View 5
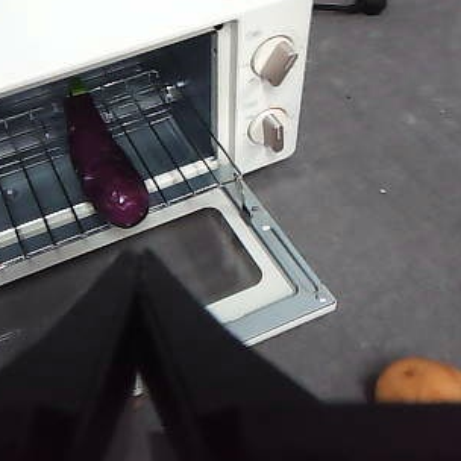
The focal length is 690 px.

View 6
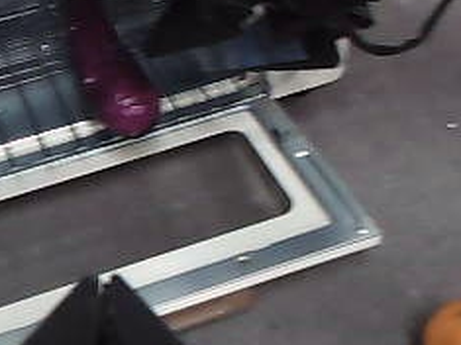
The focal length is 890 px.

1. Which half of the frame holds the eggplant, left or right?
left
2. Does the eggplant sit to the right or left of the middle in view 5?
left
